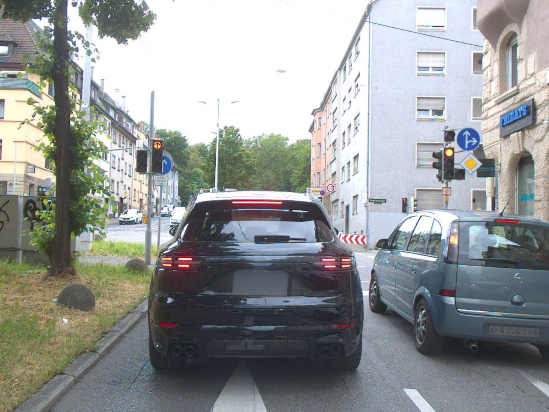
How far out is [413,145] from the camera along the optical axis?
1437 inches

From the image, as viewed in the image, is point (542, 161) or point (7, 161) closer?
point (542, 161)

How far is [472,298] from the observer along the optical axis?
6.25 metres

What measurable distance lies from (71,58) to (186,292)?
21.1 ft

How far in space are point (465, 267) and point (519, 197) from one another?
1118 centimetres

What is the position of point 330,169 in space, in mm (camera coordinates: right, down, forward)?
(5431, -3333, 57734)

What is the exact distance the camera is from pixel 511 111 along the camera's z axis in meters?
16.1

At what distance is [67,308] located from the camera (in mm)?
7539

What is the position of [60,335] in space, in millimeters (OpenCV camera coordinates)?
(-2275, 1309, 6278)

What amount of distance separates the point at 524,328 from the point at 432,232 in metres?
1.39

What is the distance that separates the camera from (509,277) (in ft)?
20.4

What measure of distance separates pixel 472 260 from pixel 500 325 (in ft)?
2.24

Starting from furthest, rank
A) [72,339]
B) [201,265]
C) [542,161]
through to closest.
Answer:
[542,161]
[72,339]
[201,265]

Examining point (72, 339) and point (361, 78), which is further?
point (361, 78)

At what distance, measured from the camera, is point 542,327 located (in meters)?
6.20

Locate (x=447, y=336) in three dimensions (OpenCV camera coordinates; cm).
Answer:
(185, 132, 640)

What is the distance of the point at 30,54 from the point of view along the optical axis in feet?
30.9

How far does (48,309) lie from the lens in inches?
291

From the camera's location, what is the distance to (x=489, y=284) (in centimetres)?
620

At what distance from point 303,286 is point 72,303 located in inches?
158

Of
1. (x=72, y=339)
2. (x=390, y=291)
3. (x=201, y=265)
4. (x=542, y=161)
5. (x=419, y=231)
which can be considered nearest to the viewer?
(x=201, y=265)

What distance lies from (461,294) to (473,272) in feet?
0.86

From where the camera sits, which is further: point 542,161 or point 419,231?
point 542,161
